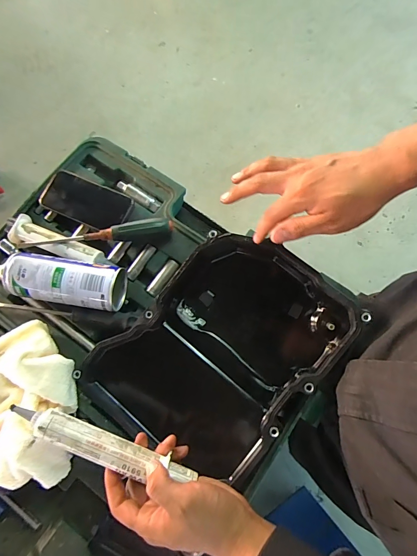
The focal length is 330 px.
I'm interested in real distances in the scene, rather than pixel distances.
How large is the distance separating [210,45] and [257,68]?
1.020ft

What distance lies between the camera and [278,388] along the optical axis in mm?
460

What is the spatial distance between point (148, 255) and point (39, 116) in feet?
5.472

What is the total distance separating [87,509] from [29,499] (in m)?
0.076

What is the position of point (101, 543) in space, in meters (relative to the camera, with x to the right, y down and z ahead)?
(-0.134, 0.333, 0.415)

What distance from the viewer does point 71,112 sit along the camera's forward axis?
5.903ft

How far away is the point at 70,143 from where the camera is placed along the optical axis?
173.2 cm

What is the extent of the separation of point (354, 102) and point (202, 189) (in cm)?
98.0

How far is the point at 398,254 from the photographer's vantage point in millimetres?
1577

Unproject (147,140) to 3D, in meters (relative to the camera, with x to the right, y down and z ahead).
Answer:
(-0.313, -0.702, 1.687)

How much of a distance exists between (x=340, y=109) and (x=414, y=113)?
39.8 centimetres

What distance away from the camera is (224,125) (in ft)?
5.717

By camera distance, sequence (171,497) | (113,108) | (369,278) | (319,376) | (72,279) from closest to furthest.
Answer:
(171,497), (319,376), (72,279), (369,278), (113,108)

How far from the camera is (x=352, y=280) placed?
158.7 cm

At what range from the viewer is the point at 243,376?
1.525 ft

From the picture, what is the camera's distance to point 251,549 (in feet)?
1.007

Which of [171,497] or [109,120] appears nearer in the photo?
[171,497]

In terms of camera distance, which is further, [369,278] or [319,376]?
[369,278]

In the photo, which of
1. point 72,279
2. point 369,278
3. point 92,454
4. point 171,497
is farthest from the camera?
point 369,278

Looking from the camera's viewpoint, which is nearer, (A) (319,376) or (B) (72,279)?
(A) (319,376)

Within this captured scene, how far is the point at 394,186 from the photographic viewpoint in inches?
13.07

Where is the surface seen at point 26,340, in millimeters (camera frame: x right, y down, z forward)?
(-246, 85, 448)

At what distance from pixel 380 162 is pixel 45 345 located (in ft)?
1.513
